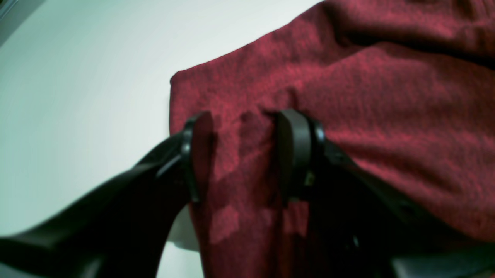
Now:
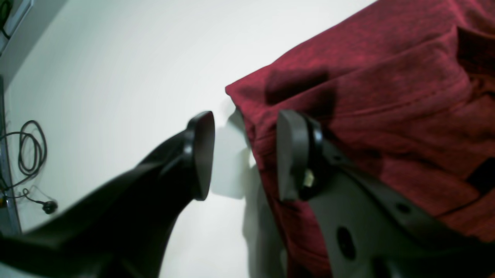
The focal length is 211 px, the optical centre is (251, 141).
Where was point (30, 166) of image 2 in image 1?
out of view
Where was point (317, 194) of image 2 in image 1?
on the gripper
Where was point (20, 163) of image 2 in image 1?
out of view
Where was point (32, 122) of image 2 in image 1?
out of view
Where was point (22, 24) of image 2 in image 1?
out of view
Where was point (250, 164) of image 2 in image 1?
hidden
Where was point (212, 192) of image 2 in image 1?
hidden
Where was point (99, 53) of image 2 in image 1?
out of view
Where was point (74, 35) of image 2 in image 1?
out of view
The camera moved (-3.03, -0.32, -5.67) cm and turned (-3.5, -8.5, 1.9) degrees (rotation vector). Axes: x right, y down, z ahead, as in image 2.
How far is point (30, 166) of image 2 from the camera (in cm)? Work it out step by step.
In image 1: out of view, so can't triangulate
Depth by eye: about 34.4 cm
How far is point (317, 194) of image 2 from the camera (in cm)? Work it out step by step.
In image 1: it moves with the camera, so can't triangulate
Depth by eye: about 9.0 cm
